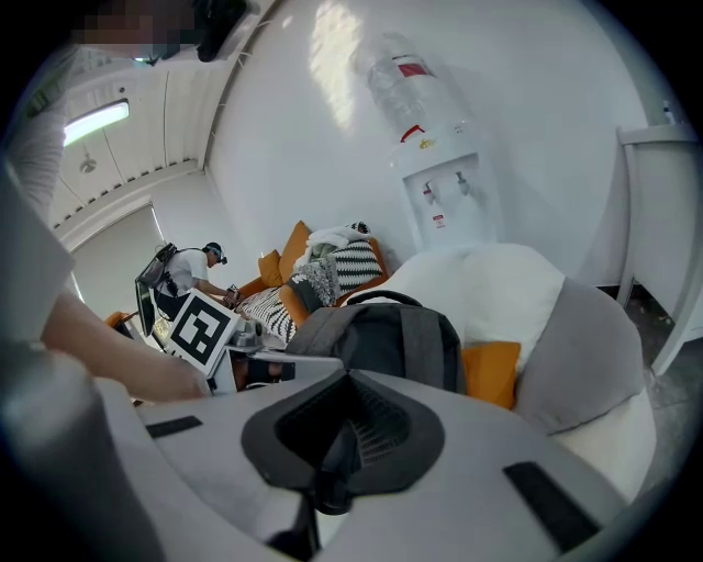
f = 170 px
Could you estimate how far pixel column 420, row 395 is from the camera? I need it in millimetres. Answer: 70 millimetres
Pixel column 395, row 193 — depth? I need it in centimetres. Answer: 79.1 centimetres
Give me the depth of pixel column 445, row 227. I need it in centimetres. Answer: 49.8 centimetres
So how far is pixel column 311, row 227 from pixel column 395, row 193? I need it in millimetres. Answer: 750 millimetres
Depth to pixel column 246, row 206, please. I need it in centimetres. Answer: 173.9 centimetres
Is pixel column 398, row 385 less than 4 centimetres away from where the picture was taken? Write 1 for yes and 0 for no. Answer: 0
